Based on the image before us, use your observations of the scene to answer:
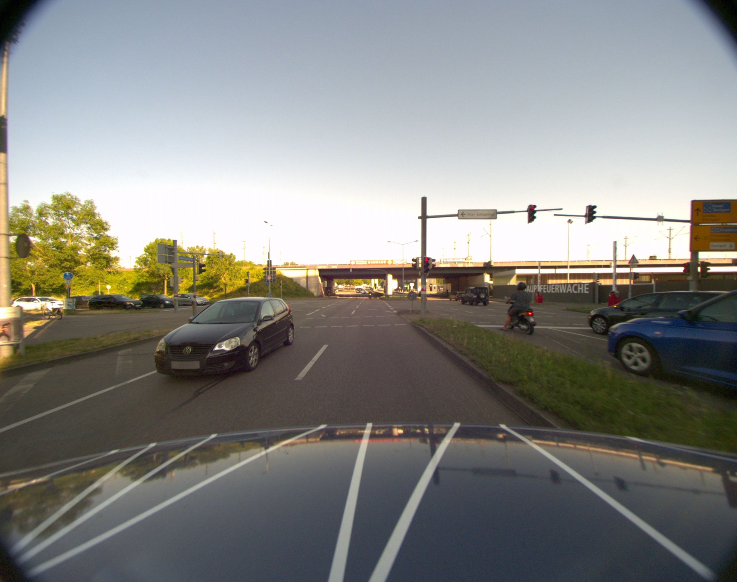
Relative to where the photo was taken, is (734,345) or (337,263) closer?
(734,345)

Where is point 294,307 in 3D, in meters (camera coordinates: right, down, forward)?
(-7.89, 1.36, 27.06)

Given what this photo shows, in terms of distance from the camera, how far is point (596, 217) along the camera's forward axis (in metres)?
13.3

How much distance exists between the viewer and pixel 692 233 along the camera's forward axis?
43.0ft

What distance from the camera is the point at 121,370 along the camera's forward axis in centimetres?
590

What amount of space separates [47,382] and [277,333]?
444 cm

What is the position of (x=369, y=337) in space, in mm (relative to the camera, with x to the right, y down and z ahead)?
(-11, 1536, 9063)

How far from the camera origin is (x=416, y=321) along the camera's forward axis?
41.8 ft

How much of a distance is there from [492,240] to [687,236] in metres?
39.5

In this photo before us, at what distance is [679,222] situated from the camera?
43.7 feet

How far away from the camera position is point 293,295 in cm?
4915

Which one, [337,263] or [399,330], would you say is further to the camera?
[337,263]

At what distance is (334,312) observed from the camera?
20.3 metres

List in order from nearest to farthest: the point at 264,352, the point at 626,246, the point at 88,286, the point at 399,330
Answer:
the point at 264,352 < the point at 399,330 < the point at 88,286 < the point at 626,246

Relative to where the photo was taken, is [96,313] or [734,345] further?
[96,313]

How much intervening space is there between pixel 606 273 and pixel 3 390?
195 feet

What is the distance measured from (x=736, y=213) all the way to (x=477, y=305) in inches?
628

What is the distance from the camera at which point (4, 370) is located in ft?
18.6

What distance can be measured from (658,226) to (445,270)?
41958 mm

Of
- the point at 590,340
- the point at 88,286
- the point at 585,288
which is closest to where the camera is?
the point at 590,340

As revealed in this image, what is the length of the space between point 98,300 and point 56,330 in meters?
18.2

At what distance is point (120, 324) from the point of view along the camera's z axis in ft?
45.0

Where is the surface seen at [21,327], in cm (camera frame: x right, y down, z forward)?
(-845, 82, 627)
